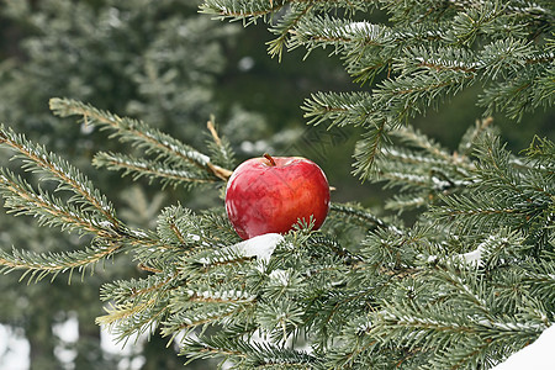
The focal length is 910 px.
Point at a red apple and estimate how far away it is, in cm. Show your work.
Location: (275, 195)
Opposite edges: (226, 205), (328, 185)
Size in the image = √((328 − 226)² + (205 − 185)²) = 104 px
True size ≈ 7.4 cm
Distance from the camera = focal length × true size ÷ size in the image = 910 × 7.4 ÷ 104 = 64.8 cm
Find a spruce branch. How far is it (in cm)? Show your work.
Location: (143, 139)
Opposite edges: (52, 99), (227, 176)
Size in the image = √((227 − 52)² + (176 − 99)²) = 191 px
True size ≈ 16.4 cm
Distance from the camera = focal length × true size ÷ size in the image = 910 × 16.4 ÷ 191 = 78.1 cm
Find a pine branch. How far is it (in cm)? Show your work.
Location: (151, 170)
Opposite edges: (94, 158), (218, 180)
Size in the image = √((218 − 94)² + (180 − 158)²) = 126 px
True size ≈ 10.8 cm
Distance from the camera = focal length × true size ÷ size in the image = 910 × 10.8 ÷ 126 = 78.0 cm
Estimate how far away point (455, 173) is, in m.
0.840
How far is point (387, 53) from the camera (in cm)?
60.2
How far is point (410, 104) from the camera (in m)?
0.609
